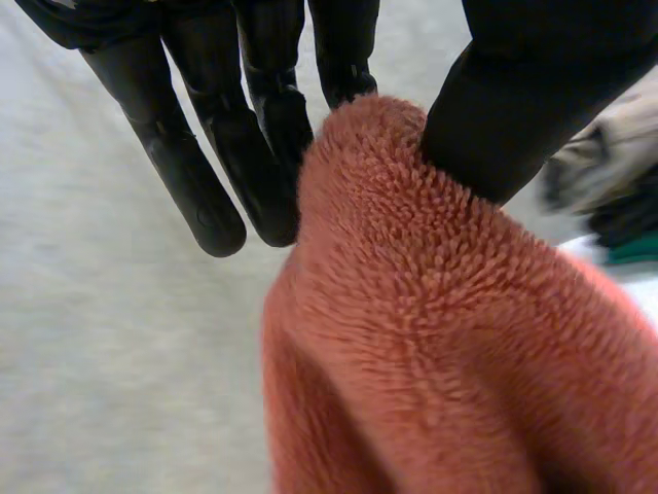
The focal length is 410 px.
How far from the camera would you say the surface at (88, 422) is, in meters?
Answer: 0.505 m.
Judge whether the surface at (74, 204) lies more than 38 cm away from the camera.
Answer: yep
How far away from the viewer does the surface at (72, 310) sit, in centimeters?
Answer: Around 53.2 cm.
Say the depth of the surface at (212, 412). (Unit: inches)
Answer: It's about 21.8 in away.
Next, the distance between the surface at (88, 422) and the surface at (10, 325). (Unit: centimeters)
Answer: Looks like 15.7 cm.
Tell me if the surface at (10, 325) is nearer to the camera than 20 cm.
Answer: nope
